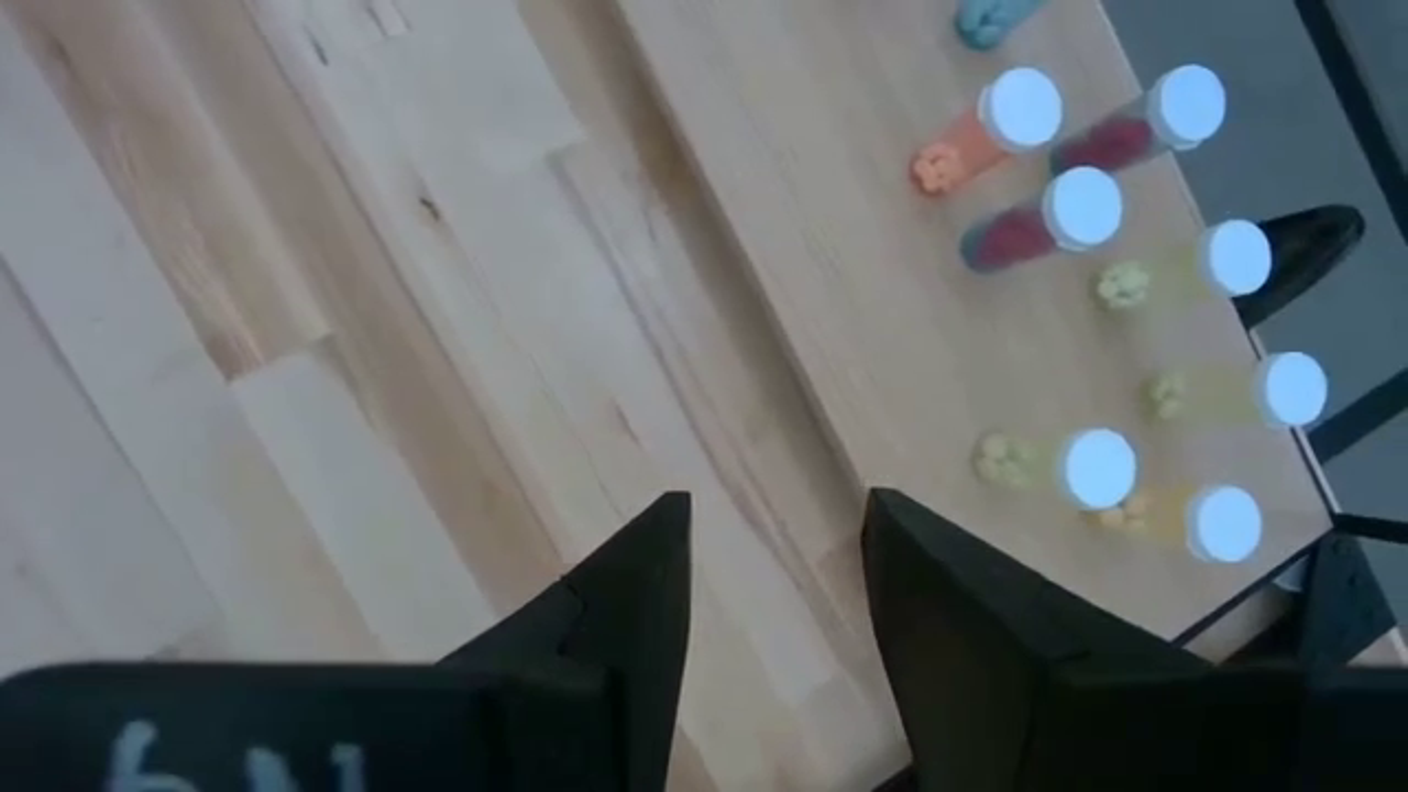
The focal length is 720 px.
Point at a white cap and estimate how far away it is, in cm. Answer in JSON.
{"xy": [1083, 201], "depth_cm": 23.5}
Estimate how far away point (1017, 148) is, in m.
0.234
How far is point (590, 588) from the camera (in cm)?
7.3
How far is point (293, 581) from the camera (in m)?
0.282
